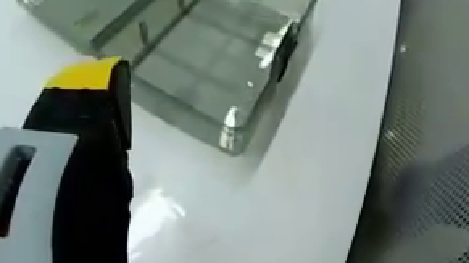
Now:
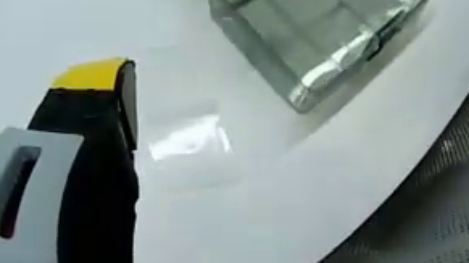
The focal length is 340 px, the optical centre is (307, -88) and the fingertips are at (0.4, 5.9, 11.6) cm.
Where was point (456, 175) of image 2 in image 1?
[416, 160]
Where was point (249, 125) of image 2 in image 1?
[192, 183]
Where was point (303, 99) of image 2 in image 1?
[233, 140]
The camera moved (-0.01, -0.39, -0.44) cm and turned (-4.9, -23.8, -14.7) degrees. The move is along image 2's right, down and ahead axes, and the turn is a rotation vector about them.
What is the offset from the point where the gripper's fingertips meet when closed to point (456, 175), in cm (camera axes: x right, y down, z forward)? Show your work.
Same point in image 1: (416, 160)
Lens distortion: too large to triangulate
Depth by eye ≈ 16.8 cm
Right of the camera ≈ 10.5 cm
Down from the camera ≈ 18.4 cm
From the fingertips = (right, down, depth) − fingertips = (10.5, 18.4, 16.8) − (0.4, 5.9, 11.6) = (10.1, 12.5, 5.2) cm
If I closed now, would that point be between the fingertips? no
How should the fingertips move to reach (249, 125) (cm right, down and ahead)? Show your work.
Same point in image 1: (192, 183)
Lens distortion: too large to triangulate
Depth by eye ≈ 19.2 cm
Right of the camera ≈ -3.9 cm
Down from the camera ≈ 14.1 cm
From the fingertips = (right, down, depth) − fingertips = (-3.9, 14.1, 19.2) − (0.4, 5.9, 11.6) = (-4.3, 8.2, 7.6) cm
If I closed now, would that point be between the fingertips? no
